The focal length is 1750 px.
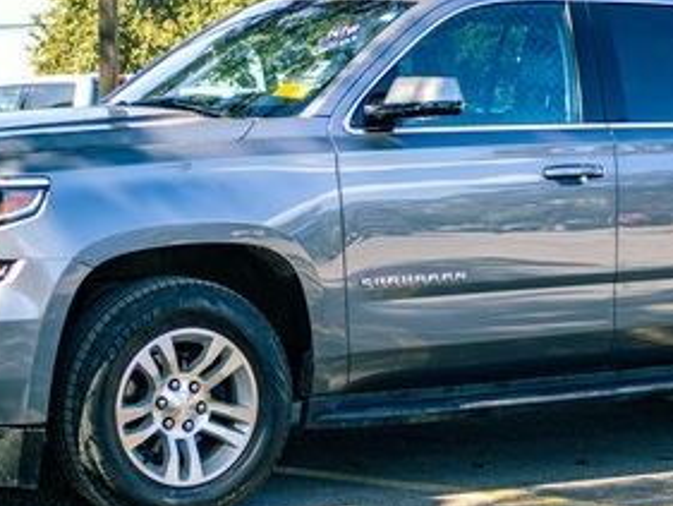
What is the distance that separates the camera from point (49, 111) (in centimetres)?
699

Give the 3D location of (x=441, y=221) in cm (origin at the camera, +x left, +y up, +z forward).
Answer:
(-40, 12, 666)

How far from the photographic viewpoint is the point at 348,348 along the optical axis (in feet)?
21.6

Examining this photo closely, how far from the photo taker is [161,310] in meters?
6.21

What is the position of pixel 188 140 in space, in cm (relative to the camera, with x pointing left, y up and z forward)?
(54, 41, 638)

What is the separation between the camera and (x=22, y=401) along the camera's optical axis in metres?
6.01

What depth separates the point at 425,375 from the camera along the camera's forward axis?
6.77m

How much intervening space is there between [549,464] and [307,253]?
1767 mm

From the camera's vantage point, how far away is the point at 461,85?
6961 millimetres

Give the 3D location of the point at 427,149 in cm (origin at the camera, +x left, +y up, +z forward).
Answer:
(-35, 39, 668)

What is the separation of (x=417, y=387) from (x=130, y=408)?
1.19 metres

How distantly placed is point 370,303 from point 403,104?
759 mm

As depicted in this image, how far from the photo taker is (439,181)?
6.68 meters

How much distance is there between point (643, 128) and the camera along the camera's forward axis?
7224 mm

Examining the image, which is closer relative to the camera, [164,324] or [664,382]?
[164,324]

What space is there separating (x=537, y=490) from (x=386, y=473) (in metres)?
0.69

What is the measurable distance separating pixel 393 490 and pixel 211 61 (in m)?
1.96

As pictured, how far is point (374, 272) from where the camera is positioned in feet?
21.6

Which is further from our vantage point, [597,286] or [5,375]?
[597,286]

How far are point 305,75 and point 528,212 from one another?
1028 millimetres

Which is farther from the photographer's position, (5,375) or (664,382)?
(664,382)
